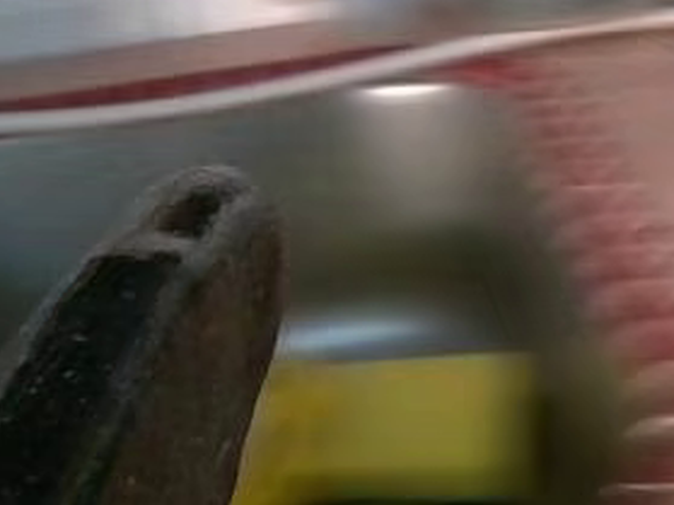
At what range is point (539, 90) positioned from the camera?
1.301 feet

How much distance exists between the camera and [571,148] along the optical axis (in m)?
0.346

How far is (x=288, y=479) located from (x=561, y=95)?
0.185 meters

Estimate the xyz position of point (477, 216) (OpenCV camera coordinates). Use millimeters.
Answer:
(64, -17, 447)

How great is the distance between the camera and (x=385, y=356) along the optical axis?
1.576 ft

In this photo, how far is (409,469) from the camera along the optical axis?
40.5 cm

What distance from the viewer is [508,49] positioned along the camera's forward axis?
42.3 centimetres

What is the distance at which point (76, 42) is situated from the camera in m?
0.524

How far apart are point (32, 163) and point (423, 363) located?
19.8cm

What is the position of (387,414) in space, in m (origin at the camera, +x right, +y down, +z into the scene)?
(0.022, 0.068, 0.425)

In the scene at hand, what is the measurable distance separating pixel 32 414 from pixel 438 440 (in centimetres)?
35.2

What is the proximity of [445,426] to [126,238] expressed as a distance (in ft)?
1.118

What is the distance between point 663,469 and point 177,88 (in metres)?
0.311

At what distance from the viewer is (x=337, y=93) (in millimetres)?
445

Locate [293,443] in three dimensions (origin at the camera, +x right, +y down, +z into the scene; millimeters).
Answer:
(-16, 74, 400)

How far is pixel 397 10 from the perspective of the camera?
0.454 m

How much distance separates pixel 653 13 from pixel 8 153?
296mm

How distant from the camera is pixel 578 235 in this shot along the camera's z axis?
0.321 meters
